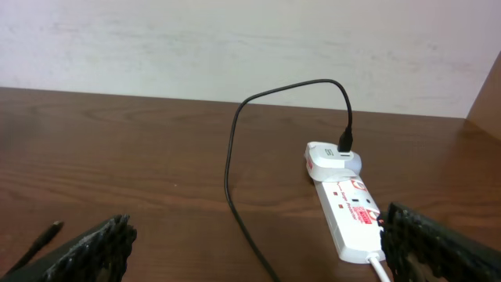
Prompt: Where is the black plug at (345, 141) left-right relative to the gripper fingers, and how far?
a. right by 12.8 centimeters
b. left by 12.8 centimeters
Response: a

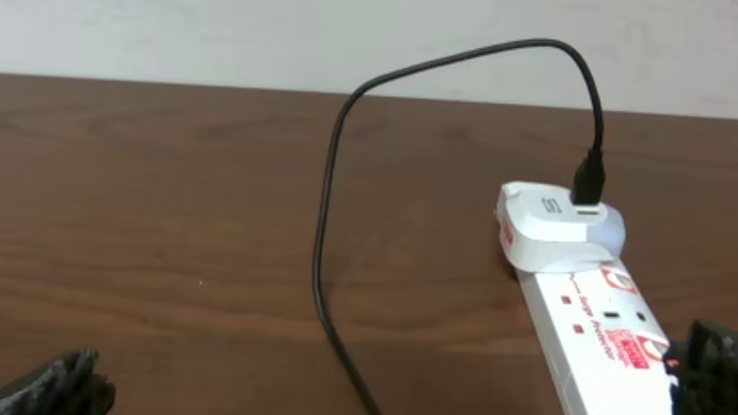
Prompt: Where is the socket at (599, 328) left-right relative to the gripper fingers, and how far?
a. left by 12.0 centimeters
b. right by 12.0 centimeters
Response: b

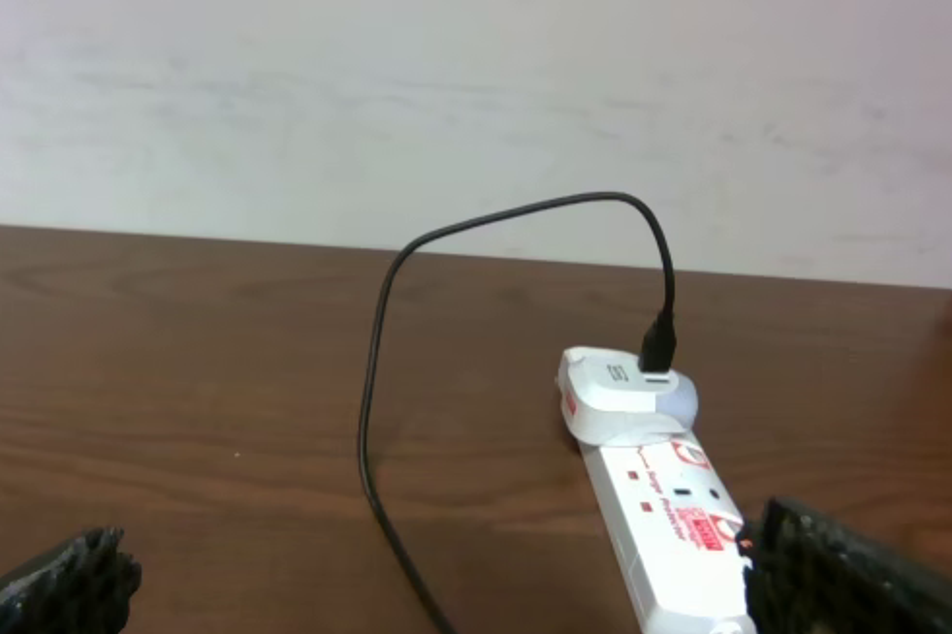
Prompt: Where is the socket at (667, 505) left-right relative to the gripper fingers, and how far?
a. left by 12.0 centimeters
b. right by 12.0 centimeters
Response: b

